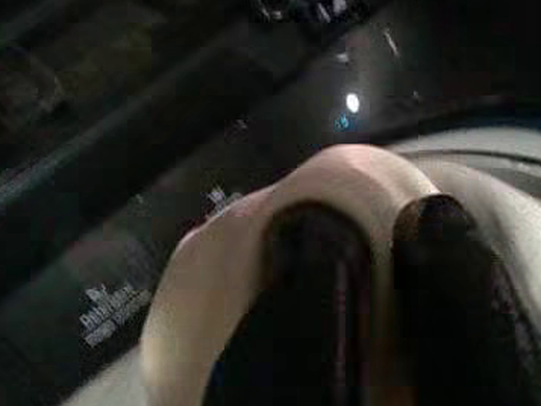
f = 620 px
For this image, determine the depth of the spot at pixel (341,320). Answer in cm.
7.1 cm
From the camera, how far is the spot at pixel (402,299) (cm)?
8.3 cm
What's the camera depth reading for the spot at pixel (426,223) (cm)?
8.7 cm
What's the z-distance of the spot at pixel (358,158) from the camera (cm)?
10.6 cm
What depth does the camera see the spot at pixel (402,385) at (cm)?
8.1 cm
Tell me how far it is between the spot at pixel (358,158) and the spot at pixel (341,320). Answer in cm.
4.2 cm
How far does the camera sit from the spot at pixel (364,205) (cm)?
9.6 cm
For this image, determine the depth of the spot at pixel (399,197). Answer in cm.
9.8 cm
